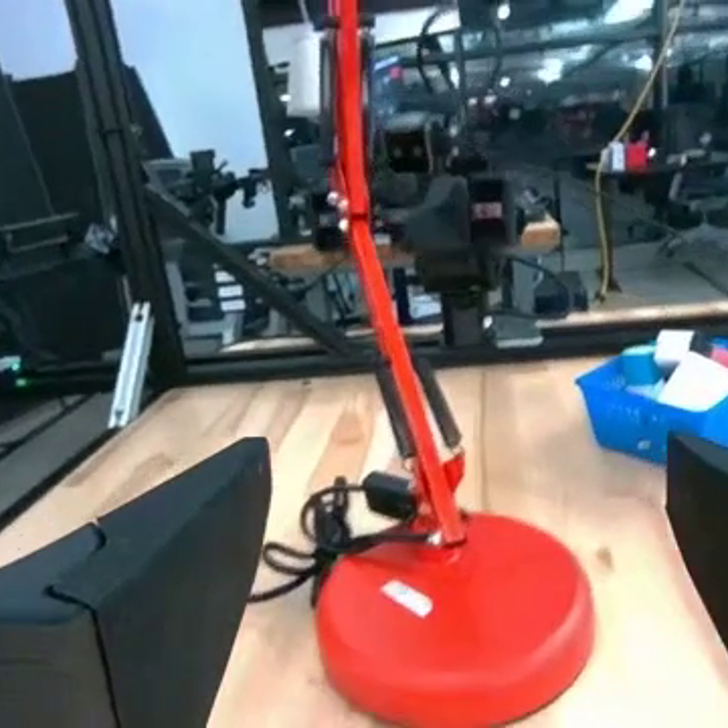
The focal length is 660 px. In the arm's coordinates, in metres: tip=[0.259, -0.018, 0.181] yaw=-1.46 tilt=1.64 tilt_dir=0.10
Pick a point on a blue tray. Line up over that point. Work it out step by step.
Blue tray: at (686, 391)
Spot straight below the gripper: below the image
Error right in the image ≈ 0.165 m
Error up in the image ≈ 0.355 m
Image right, in the arm's axes = (cos(yaw), sin(yaw)) = (cos(-1.46), sin(-1.46)) = (0.111, -0.994)
Image up, in the arm's axes = (-sin(yaw), cos(yaw)) = (0.994, 0.111)
Move = error right * image right + error up * image up = 0.165 * (0.111, -0.994) + 0.355 * (0.994, 0.111) = (0.371, -0.125) m
New position = tip + move = (0.259, -0.018) + (0.371, -0.125) = (0.630, -0.143) m
Length of the move = sqrt(0.371^2 + (-0.125)^2) = 0.391 m
Lined up before moving (within 0.02 m)? 0.391 >= 0.02, so no
